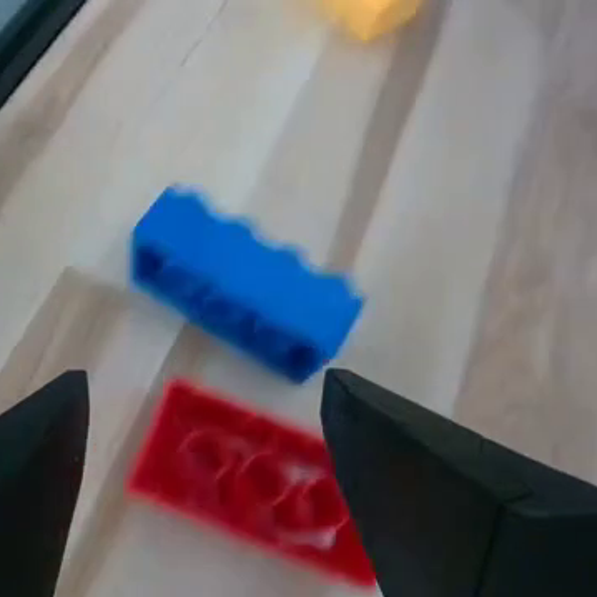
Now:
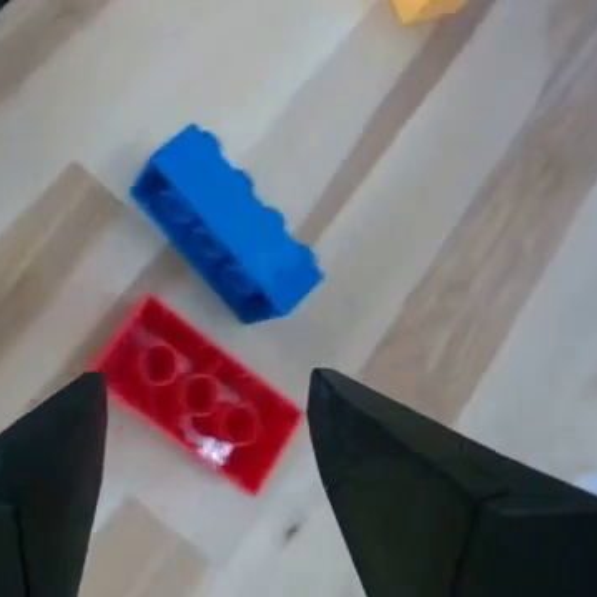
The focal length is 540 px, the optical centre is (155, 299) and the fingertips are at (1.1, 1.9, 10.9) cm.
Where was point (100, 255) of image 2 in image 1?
[117, 352]
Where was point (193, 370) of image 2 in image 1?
[250, 450]
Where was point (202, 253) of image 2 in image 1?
[224, 320]
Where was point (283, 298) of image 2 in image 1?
[327, 340]
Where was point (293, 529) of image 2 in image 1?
out of view
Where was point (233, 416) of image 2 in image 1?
[314, 494]
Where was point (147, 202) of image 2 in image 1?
[150, 282]
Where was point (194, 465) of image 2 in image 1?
[288, 568]
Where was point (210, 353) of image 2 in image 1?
[262, 426]
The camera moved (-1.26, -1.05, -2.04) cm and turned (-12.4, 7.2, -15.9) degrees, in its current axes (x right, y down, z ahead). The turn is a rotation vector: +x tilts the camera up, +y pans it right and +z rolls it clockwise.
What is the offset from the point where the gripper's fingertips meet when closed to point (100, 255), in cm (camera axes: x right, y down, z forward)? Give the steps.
Match in image 1: (117, 352)
Lens distortion: small
Corrected for the turn = (117, 352) rotated by (12.4, -7.2, 15.9) degrees = (51, 214)
Disparity in x = 51 - 100 = -49 px
Pixels from centre = 51 - 155 = -104 px
Depth = (focal length * move right - pixels from centre * move ahead) / disparity = (540 * (-1.26) - (-104) * (-2.04)) / (-49) = (-680.4 - 212.16) / (-49) = -892.56 / (-49) = 18.2 cm
Right of the camera = (x - centre x) * depth / focal length = (100 - 155) * 18.2 / 540 = -1.9 cm
Down from the camera = (y - centre y) * depth / focal length = (255 - 299) * 18.2 / 540 = -1.5 cm
From the fingertips = (right, down, depth) - fingertips = (-1.9, -1.5, 18.2) - (1.1, 1.9, 10.9) = (-3.0, -3.4, 7.3) cm
Would the fingertips close on that exact spot? no
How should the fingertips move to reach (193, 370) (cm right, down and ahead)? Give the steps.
Match in image 1: (250, 450)
Lens distortion: small
Corrected for the turn = (250, 450) rotated by (12.4, -7.2, 15.9) degrees = (153, 340)
Disparity in x = 153 - 193 = -40 px
Pixels from centre = 153 - 155 = -2 px
Depth = (focal length * move right - pixels from centre * move ahead) / disparity = (540 * (-1.26) - (-2) * (-2.04)) / (-40) = (-680.4 - 4.08) / (-40) = -684.48 / (-40) = 17.1 cm
Right of the camera = (x - centre x) * depth / focal length = (193 - 155) * 17.1 / 540 = 1.2 cm
Down from the camera = (y - centre y) * depth / focal length = (370 - 299) * 17.1 / 540 = 2.2 cm
From the fingertips = (right, down, depth) - fingertips = (1.2, 2.2, 17.1) - (1.1, 1.9, 10.9) = (0.1, 0.3, 6.2) cm
Would the fingertips close on that exact spot? no
